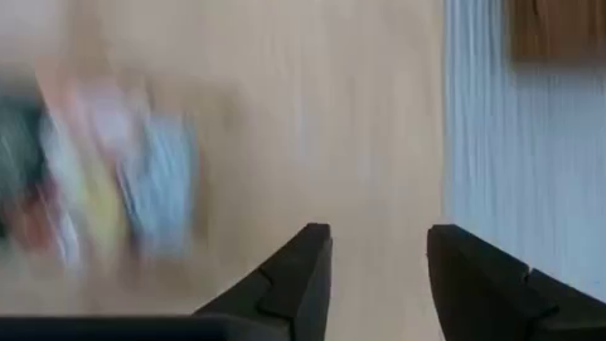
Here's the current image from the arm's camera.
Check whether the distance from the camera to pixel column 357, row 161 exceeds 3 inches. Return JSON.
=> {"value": true}
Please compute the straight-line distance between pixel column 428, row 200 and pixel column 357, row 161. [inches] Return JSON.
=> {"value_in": 1.4}
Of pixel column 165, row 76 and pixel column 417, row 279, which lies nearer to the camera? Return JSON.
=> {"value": "pixel column 165, row 76"}
